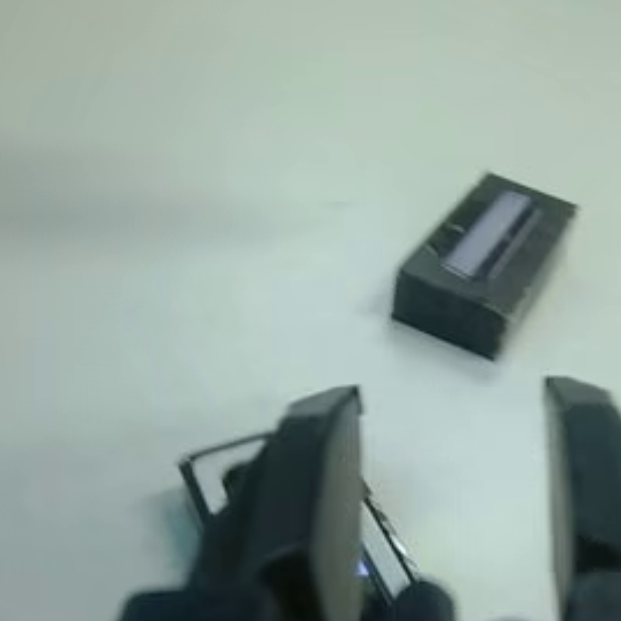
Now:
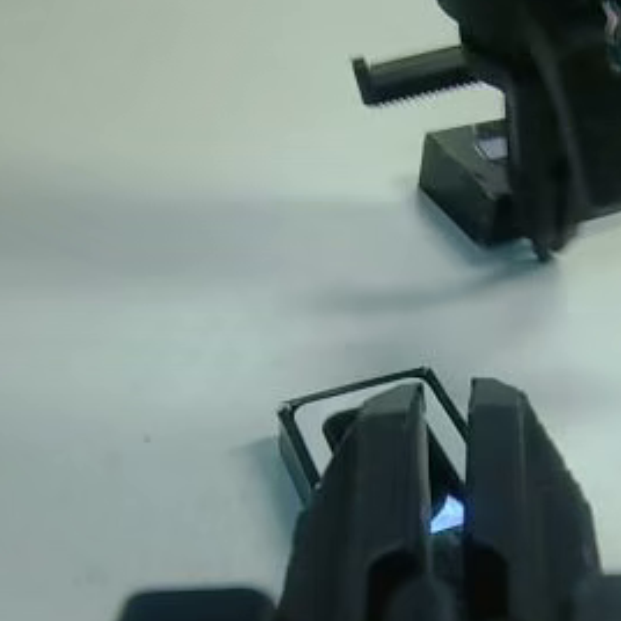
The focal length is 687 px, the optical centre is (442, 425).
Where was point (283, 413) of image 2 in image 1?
[183, 465]
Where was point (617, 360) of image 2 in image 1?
[508, 404]
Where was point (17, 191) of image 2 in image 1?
out of view
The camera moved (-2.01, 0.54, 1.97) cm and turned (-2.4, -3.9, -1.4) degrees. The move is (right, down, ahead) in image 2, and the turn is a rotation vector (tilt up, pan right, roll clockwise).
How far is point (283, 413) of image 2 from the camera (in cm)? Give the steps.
Same point in image 1: (183, 465)
Lens distortion: small
Without the rotation = (183, 465) rotated by (2.4, 3.9, 1.4) degrees = (235, 430)
Disparity in x = 235 - 283 = -48 px
Pixels from centre = 235 - 442 = -207 px
Depth = (focal length × move right - pixels from centre × move ahead) / disparity = (687 × (-2.01) - (-207) × 1.97) / (-48) = (-1380.87 - (-407.79)) / (-48) = -973.08 / (-48) = 20.3 cm
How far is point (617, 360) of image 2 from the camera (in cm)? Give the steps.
Same point in image 1: (508, 404)
Lens distortion: small
Without the rotation = (508, 404) rotated by (2.4, 3.9, 1.4) degrees = (557, 377)
Disparity in x = 557 - 617 = -60 px
Pixels from centre = 557 - 442 = 115 px
Depth = (focal length × move right - pixels from centre × move ahead) / disparity = (687 × (-2.01) - 115 × 1.97) / (-60) = (-1380.87 - 226.55) / (-60) = -1607.42 / (-60) = 26.8 cm
